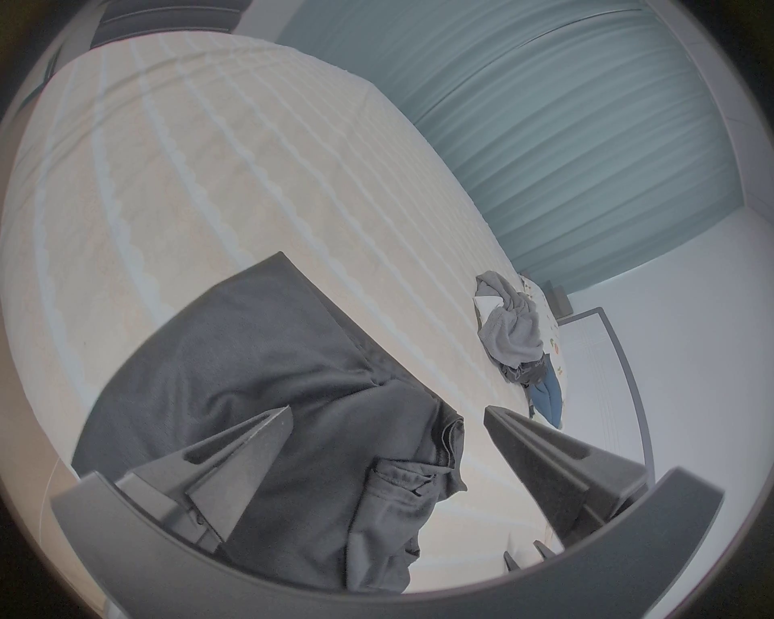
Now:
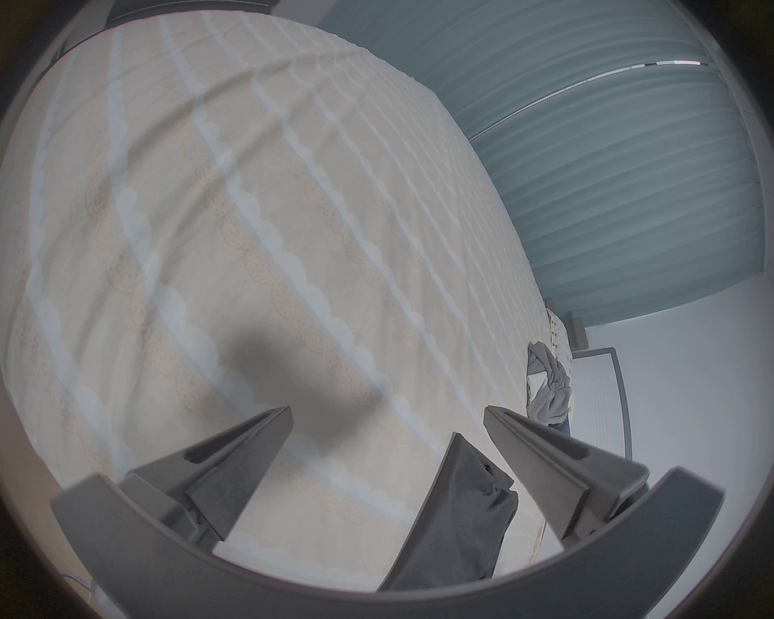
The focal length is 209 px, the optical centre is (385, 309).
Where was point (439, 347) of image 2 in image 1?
[271, 178]
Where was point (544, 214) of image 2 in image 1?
[499, 181]
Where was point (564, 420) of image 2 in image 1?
[540, 358]
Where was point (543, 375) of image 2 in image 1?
[497, 299]
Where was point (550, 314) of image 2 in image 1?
[524, 278]
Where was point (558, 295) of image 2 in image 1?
[533, 265]
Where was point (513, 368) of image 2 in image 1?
[439, 273]
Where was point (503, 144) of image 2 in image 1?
[447, 121]
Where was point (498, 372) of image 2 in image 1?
[399, 254]
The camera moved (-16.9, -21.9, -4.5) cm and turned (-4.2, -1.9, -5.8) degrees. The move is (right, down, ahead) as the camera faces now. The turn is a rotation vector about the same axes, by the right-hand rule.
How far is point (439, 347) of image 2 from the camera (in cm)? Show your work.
Match in image 1: (271, 178)
Lens distortion: too large to triangulate
Estimated depth ≈ 23.3 cm
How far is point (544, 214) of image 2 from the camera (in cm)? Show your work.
Match in image 1: (499, 181)
Lens distortion: too large to triangulate
Estimated depth ≈ 110.1 cm
